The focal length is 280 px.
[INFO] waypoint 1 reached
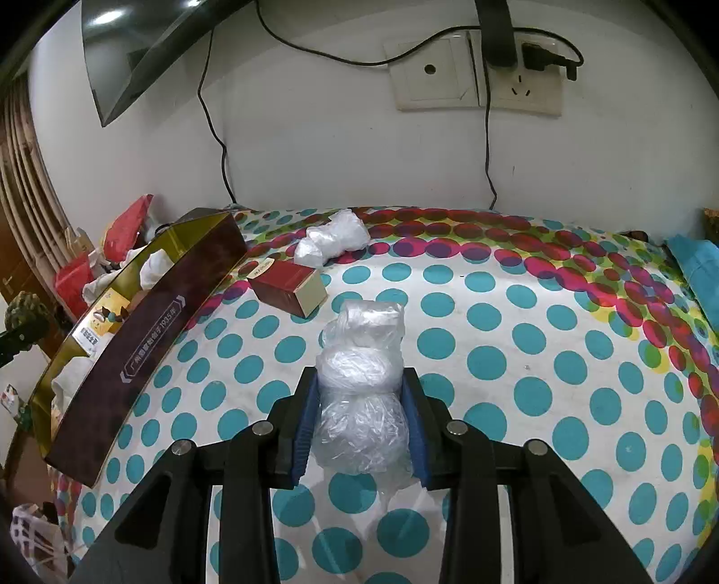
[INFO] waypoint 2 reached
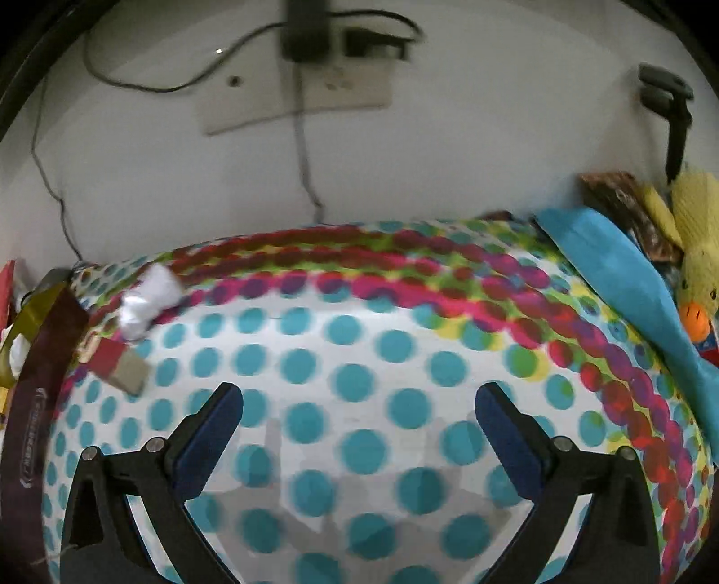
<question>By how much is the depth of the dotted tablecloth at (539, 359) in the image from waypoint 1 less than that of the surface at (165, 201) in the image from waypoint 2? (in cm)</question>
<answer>9.5</answer>
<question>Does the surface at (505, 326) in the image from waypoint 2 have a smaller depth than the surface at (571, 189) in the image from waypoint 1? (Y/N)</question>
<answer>Y.</answer>
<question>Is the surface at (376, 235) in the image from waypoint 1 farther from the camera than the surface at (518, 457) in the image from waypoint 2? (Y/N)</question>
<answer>Y.</answer>
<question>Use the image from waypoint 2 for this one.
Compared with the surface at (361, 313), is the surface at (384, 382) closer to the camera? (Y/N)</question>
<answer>Y.</answer>
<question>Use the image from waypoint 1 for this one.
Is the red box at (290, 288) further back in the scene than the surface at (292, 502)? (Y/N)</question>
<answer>Y.</answer>
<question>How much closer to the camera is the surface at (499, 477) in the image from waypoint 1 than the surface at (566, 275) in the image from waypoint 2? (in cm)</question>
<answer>13.8</answer>
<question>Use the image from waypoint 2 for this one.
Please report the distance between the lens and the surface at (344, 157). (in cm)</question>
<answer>22.4</answer>
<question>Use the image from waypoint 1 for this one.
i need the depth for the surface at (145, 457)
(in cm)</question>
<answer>13.4</answer>
